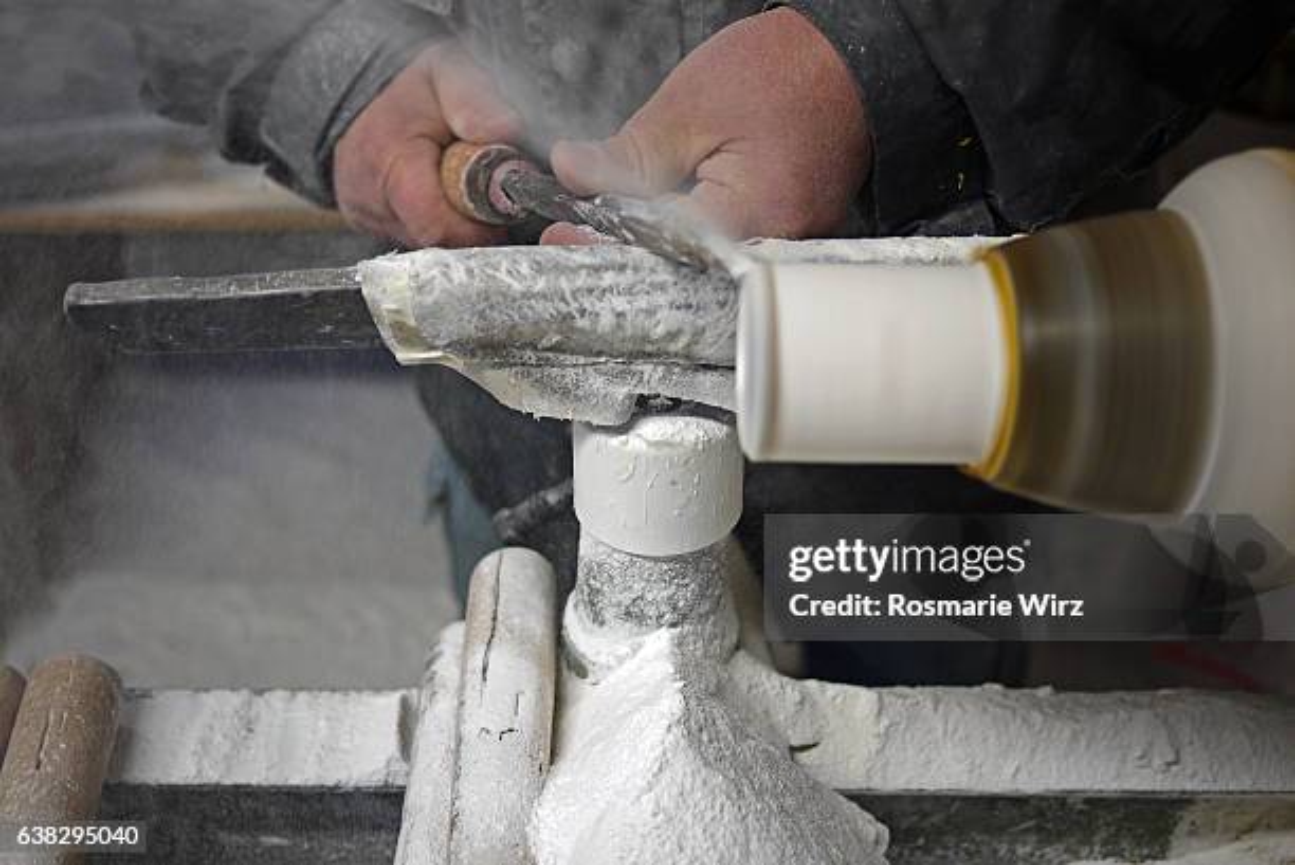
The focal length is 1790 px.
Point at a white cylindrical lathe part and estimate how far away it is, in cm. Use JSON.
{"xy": [870, 364], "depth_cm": 65.7}
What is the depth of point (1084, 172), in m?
0.90
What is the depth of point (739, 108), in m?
0.90
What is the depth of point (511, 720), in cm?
86.0
